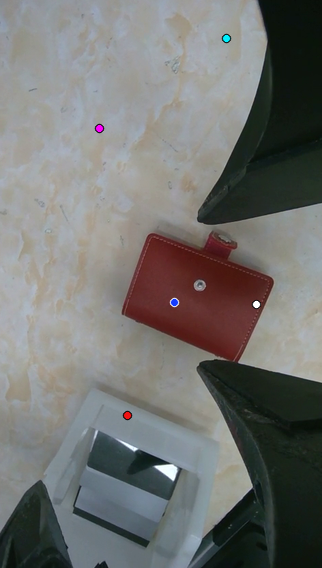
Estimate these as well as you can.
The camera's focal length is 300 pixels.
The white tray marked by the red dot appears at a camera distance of 25.2 centimeters.
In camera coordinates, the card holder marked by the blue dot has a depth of 23.7 centimeters.
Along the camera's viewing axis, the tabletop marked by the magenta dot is 23.9 centimeters out.
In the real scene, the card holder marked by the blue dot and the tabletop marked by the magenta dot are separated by 15.5 centimeters, point to point.
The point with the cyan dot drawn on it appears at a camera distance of 21.1 centimeters.
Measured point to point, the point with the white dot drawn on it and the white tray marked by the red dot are 14.3 centimeters apart.
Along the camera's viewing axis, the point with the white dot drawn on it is 22.8 centimeters out.
